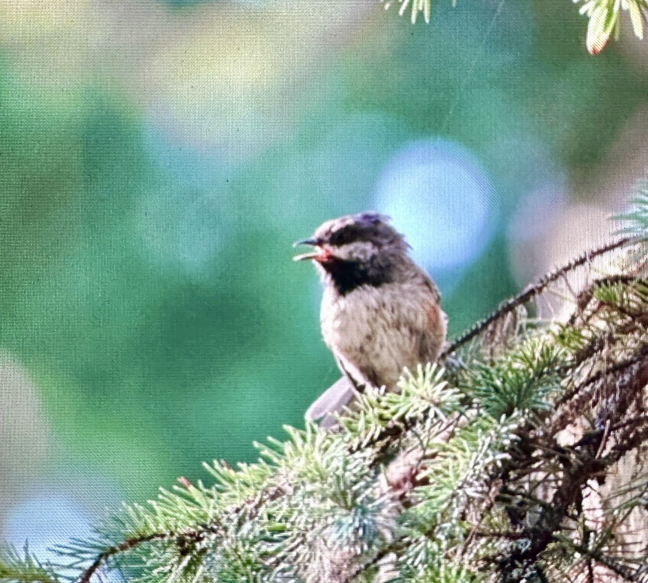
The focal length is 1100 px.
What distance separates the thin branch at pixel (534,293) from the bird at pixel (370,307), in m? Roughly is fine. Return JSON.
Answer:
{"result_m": 0.08}
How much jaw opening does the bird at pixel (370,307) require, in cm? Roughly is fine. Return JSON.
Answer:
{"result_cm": 5}
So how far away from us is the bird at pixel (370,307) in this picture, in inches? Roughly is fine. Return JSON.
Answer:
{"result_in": 19}
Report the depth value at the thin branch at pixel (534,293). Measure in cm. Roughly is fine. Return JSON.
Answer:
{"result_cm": 43}
